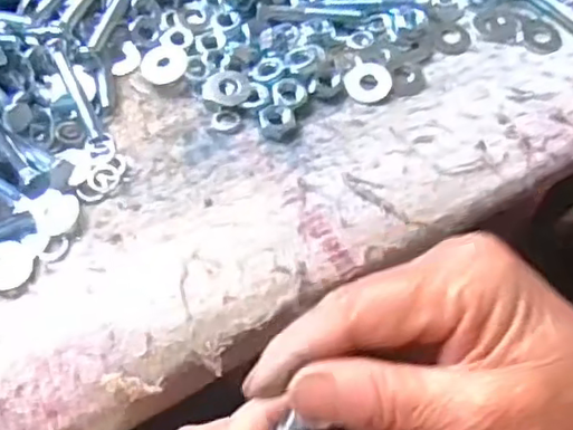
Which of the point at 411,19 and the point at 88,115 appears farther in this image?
the point at 411,19

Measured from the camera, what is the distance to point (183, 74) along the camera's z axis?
34.1 cm

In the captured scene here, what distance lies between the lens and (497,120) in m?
0.34

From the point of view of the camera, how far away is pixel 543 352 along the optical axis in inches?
7.74

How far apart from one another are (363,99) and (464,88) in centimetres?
5.1

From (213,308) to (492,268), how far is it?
0.12 meters

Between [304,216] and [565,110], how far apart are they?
0.14 metres

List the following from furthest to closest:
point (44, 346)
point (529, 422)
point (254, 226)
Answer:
1. point (254, 226)
2. point (44, 346)
3. point (529, 422)

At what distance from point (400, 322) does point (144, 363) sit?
0.11m

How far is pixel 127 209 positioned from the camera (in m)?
0.30

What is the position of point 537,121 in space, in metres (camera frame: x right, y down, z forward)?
(0.120, -0.045, 0.342)

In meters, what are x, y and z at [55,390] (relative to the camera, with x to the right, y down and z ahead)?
(-0.088, 0.067, 0.254)

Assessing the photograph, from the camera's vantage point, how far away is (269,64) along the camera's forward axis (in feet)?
1.13

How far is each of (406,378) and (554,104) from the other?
0.661 feet

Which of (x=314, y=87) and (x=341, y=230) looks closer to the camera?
(x=341, y=230)

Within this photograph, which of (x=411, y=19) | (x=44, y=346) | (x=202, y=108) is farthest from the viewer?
(x=411, y=19)

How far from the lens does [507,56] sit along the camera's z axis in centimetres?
36.8

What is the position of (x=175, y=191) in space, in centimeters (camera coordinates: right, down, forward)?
(-5.1, -1.1, 31.2)

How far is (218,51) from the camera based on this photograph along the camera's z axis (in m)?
0.35

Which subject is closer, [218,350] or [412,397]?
[412,397]

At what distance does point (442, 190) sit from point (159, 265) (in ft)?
0.43

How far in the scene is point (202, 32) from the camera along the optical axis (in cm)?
35.7

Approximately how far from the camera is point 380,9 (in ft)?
1.22
